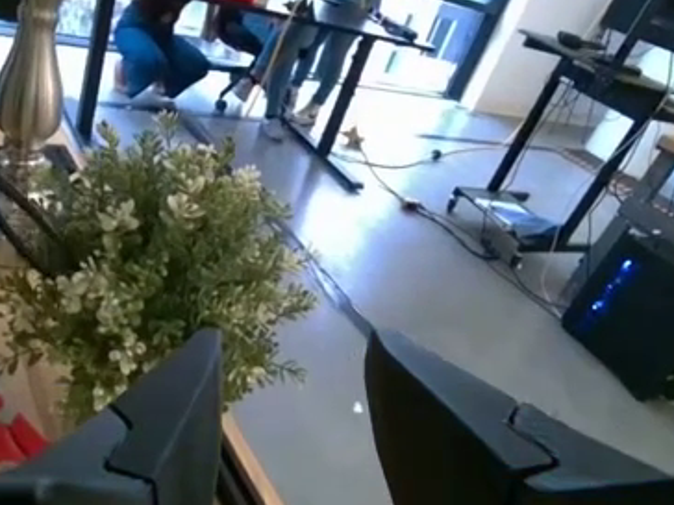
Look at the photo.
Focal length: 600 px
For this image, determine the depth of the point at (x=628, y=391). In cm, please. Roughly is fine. About 243 cm
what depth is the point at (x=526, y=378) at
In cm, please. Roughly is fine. About 224 cm
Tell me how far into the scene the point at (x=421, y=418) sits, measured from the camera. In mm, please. About 82 mm
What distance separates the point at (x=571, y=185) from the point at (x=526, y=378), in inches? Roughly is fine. About 88 in
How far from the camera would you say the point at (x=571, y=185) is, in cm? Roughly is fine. About 412 cm
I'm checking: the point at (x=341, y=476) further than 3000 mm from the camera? No
